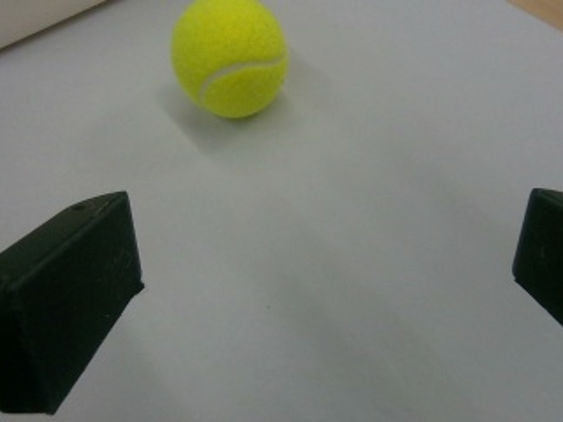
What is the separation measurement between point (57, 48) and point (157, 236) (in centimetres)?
17.6

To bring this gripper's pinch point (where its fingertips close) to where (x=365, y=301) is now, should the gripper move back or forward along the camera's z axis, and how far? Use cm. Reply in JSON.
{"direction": "forward", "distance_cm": 6.9}

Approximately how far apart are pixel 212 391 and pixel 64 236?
0.394 ft

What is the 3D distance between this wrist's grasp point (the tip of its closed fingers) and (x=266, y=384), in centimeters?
8.8

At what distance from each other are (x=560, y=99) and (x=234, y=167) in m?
0.221

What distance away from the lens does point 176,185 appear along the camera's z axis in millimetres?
217

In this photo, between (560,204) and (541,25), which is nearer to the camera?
(560,204)

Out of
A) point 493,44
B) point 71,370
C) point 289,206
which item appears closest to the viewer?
point 71,370

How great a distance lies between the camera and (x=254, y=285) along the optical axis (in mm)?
187

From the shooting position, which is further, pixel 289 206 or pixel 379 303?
pixel 289 206

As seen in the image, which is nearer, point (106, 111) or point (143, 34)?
point (106, 111)

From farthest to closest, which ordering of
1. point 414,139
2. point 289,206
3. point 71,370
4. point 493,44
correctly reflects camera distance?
point 493,44, point 414,139, point 289,206, point 71,370

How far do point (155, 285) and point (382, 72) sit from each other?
19.9 cm

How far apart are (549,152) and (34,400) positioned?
270 millimetres

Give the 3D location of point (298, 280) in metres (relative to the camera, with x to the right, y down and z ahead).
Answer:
(0.008, 0.034, 0.187)

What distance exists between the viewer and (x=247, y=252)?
19.6 cm

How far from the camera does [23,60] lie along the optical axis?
0.884ft

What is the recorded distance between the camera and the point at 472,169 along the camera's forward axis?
22.0 cm

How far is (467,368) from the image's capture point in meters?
0.165

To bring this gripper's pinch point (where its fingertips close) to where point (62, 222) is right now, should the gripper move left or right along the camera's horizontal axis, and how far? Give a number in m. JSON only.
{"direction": "left", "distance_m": 0.056}

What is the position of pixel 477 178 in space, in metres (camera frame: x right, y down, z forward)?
(0.114, -0.019, 0.217)

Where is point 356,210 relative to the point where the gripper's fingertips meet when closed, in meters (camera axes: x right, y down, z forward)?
(0.027, -0.009, 0.095)

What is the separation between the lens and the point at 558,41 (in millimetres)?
275

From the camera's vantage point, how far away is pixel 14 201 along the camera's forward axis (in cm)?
21.3

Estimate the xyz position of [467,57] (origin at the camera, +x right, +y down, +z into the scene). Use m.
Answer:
(0.134, -0.111, 0.268)

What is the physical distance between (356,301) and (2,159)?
0.710 feet

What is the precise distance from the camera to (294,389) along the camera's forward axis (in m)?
0.164
